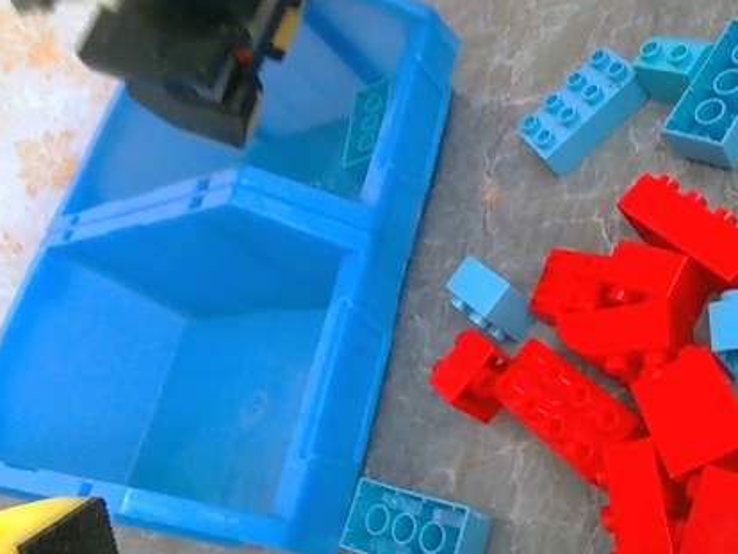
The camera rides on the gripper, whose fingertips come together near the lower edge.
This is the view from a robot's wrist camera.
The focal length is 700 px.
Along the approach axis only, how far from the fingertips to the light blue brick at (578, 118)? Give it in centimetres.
28.4 centimetres forward.

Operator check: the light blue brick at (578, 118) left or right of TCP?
Easy: right.

